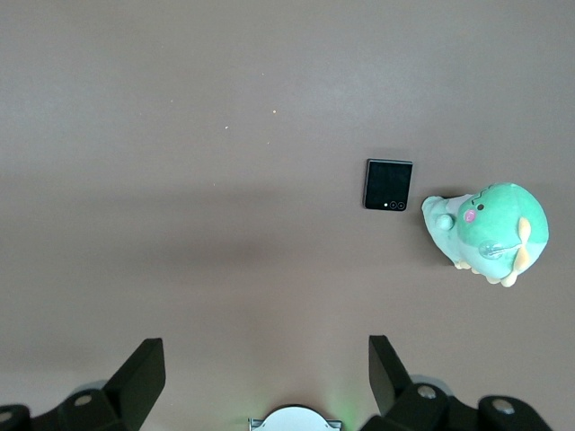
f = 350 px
What distance is the black phone from the camera at?
Looks like 57.0 cm.

How wide is the black phone from the gripper's point of view?
Around 7.1 cm, I'd say.

